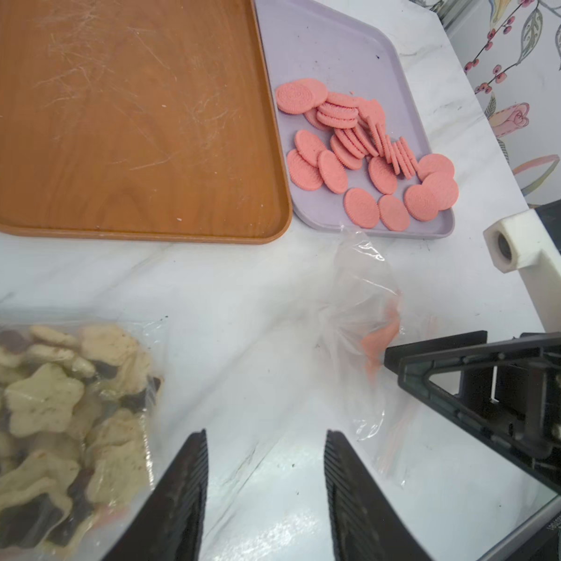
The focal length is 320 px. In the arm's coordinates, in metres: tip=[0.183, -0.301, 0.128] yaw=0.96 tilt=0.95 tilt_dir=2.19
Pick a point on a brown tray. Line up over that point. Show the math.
Brown tray: pixel (118, 137)
Where the gripper would land: (188, 435)
Error right in the image ≈ -0.072 m
Error up in the image ≈ 0.191 m
Image right, in the arm's axes = (cos(yaw), sin(yaw)) = (cos(0.96), sin(0.96)) = (0.574, 0.819)
Image up, in the arm's axes = (-sin(yaw), cos(yaw)) = (-0.819, 0.574)
Move = error right × image right + error up × image up = -0.072 × (0.574, 0.819) + 0.191 × (-0.819, 0.574) = (-0.198, 0.051) m
Goal = tip + move = (0.183, -0.301) + (-0.198, 0.051) = (-0.015, -0.250) m
Distance to move = √((-0.198)² + 0.051²) = 0.204 m
Lined up to begin with (within 0.02 m)? 0.204 ≥ 0.02, so no
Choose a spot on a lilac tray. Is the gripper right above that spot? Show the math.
Lilac tray: pixel (318, 43)
Where the gripper would land: (188, 435)
Error right in the image ≈ 0.117 m
Error up in the image ≈ 0.408 m
Image right, in the arm's axes = (cos(yaw), sin(yaw)) = (cos(0.96), sin(0.96)) = (0.574, 0.819)
Image up, in the arm's axes = (-sin(yaw), cos(yaw)) = (-0.819, 0.574)
Move = error right × image right + error up × image up = 0.117 × (0.574, 0.819) + 0.408 × (-0.819, 0.574) = (-0.267, 0.330) m
Goal = tip + move = (0.183, -0.301) + (-0.267, 0.330) = (-0.084, 0.029) m
Distance to move = √((-0.267)² + 0.330²) = 0.424 m
Lined up (within 0.02 m)? 0.424 ≥ 0.02, so no
